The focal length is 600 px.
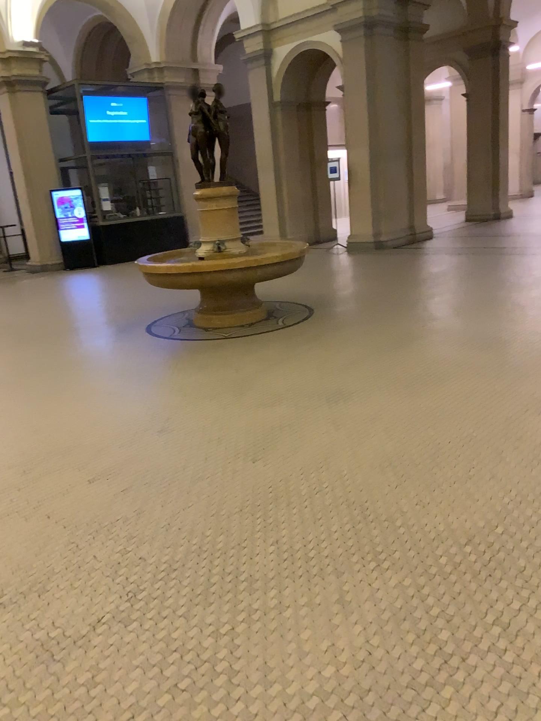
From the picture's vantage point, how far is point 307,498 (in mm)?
2855

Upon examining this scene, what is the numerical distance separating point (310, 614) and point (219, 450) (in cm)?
151

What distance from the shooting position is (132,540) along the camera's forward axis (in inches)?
104

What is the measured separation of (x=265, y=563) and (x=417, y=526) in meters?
0.67

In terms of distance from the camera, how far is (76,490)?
3170 mm

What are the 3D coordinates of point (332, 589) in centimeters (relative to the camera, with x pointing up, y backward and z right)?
(-87, -220, 23)

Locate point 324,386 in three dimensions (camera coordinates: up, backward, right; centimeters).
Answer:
(-25, -442, 41)

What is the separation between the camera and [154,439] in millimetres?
3740

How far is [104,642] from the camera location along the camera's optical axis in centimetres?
205

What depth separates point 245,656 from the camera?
6.33ft

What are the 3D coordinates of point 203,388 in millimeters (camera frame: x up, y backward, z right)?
(-277, -4586, -508)

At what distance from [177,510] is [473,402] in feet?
6.68

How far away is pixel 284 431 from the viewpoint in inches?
145

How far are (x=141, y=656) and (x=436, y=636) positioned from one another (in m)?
0.97

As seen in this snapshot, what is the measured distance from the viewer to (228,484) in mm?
3068

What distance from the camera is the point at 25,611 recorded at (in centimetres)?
226

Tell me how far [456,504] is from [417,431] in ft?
2.79

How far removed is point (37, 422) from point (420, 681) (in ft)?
10.7
